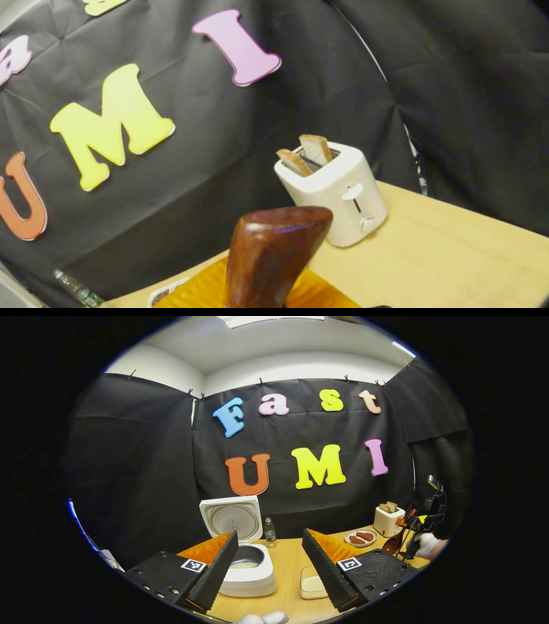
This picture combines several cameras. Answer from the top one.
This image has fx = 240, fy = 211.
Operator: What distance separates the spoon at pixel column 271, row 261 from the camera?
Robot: ~6.0 cm
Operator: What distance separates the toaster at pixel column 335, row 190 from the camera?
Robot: ~32.2 cm
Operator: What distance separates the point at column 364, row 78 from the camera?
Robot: ~77.5 cm
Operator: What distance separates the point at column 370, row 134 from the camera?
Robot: ~79.0 cm
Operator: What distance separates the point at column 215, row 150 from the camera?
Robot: ~63.1 cm
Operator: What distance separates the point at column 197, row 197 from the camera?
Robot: ~61.7 cm
